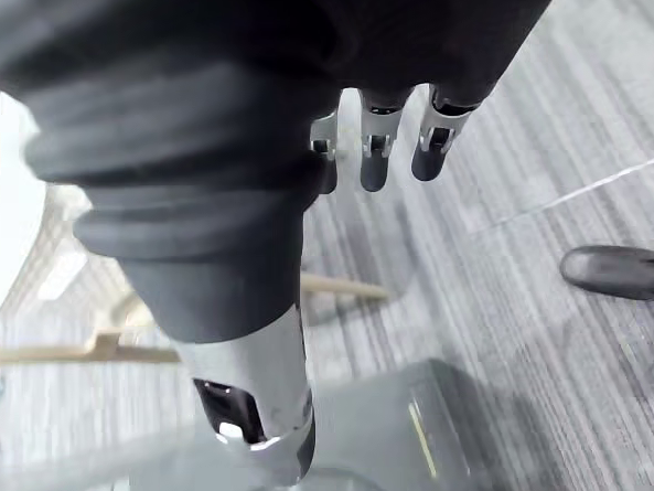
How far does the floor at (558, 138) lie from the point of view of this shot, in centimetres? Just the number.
55.7
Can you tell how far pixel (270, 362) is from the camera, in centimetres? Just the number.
6.3
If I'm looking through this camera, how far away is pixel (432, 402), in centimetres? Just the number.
57.3
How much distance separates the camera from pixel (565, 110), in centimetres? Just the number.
55.8
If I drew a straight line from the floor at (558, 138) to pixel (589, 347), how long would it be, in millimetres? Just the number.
335
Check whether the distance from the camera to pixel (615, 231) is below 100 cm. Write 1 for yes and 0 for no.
1
